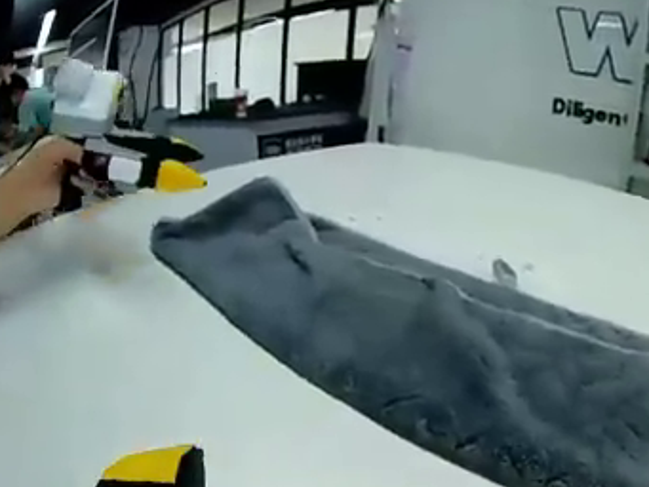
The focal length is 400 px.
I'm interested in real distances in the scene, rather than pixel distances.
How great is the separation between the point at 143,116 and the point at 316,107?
4.551 m

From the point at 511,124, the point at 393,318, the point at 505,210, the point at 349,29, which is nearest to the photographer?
the point at 393,318

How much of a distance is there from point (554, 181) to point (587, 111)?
1.800m

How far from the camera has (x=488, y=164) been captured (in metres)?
0.897

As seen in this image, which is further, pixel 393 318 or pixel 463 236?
pixel 463 236

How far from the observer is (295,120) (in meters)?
2.451

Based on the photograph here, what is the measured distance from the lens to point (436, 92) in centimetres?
260.6

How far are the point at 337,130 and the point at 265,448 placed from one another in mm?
2645

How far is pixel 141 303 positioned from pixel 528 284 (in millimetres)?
358

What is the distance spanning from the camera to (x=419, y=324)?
0.868 ft

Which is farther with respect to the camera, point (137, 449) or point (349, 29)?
point (349, 29)

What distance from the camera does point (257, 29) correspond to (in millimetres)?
4557

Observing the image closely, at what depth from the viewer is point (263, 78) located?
4.672 metres

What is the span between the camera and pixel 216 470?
17.6 cm

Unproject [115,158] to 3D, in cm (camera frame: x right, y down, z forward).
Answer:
(-20.4, -8.2, 34.2)

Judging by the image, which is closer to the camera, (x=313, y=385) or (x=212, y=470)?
(x=212, y=470)

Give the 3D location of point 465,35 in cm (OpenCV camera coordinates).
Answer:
(87.5, -145.3, 237.2)

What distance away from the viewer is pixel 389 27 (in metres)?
2.443

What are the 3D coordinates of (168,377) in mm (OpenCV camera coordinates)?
(-108, 85, 245)

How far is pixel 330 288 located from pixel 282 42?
4.701 m

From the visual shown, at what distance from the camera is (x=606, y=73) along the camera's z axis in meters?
1.853

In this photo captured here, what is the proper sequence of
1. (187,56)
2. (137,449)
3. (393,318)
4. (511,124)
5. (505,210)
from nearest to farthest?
(137,449) → (393,318) → (505,210) → (511,124) → (187,56)

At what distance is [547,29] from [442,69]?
2.565 feet
